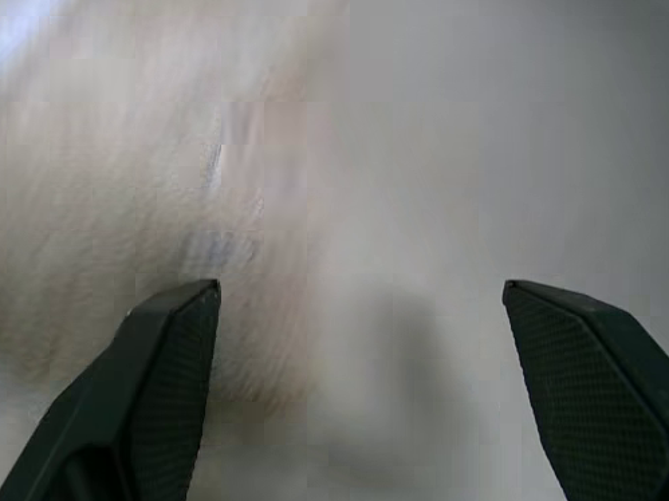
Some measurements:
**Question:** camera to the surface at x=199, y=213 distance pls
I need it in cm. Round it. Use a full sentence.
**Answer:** The camera sees the surface at x=199, y=213 at a depth of 11 centimeters.

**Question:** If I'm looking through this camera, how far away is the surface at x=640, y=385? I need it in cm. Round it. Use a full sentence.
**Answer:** The estimated depth of the surface at x=640, y=385 from the camera is 7 centimeters.

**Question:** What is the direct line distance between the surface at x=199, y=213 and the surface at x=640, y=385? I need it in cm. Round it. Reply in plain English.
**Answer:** Straight-line distance, the surface at x=199, y=213 to the surface at x=640, y=385: 9 centimeters.

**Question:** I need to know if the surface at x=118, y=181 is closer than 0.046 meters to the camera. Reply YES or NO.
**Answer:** NO.

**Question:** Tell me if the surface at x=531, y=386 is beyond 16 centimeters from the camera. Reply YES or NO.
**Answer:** NO.

